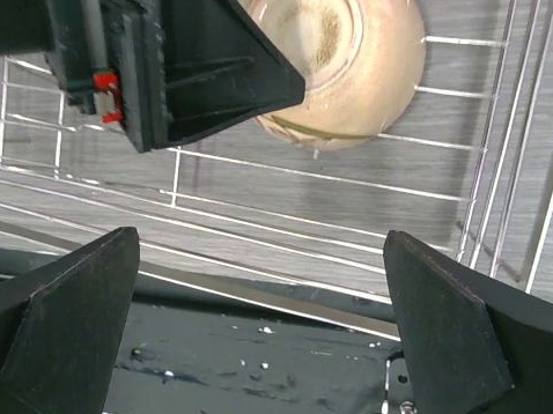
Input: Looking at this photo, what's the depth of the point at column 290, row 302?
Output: The camera is 33.6 cm from the point at column 290, row 302.
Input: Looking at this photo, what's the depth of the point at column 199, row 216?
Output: The camera is 34.7 cm from the point at column 199, row 216.
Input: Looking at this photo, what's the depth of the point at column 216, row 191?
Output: The camera is 33.9 cm from the point at column 216, row 191.
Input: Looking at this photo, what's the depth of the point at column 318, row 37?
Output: The camera is 21.1 cm from the point at column 318, row 37.
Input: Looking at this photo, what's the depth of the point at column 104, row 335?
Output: The camera is 12.0 cm from the point at column 104, row 335.
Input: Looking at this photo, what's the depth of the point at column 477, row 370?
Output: The camera is 8.5 cm from the point at column 477, row 370.
